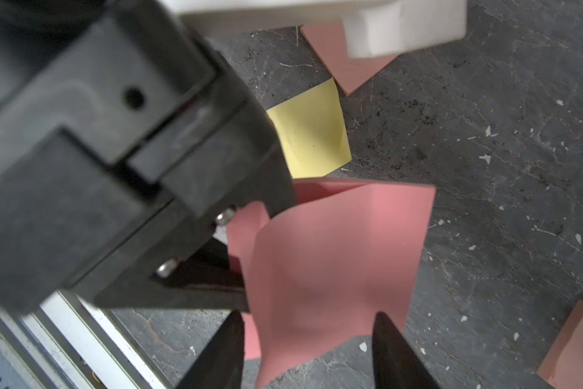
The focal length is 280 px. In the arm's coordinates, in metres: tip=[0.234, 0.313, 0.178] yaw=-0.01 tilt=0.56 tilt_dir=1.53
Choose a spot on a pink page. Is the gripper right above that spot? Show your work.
Pink page: pixel (352, 72)
Where the gripper would land: (310, 241)
Gap right in the picture ≈ 0.039 m
Gap up in the picture ≈ 0.151 m
Picture right, in the arm's axes = (cos(yaw), sin(yaw)) = (cos(-0.01), sin(-0.01)) = (1.000, -0.010)
Picture up, in the arm's axes = (-sin(yaw), cos(yaw)) = (0.010, 1.000)
Move = gap right × picture right + gap up × picture up = 0.039 × (1.000, -0.010) + 0.151 × (0.010, 1.000) = (0.041, 0.151) m
Goal = tip + move = (0.234, 0.313) + (0.041, 0.151) = (0.275, 0.464) m
Distance to move = √(0.041² + 0.151²) = 0.156 m
Lined up (within 0.02 m)? 0.156 ≥ 0.02, so no
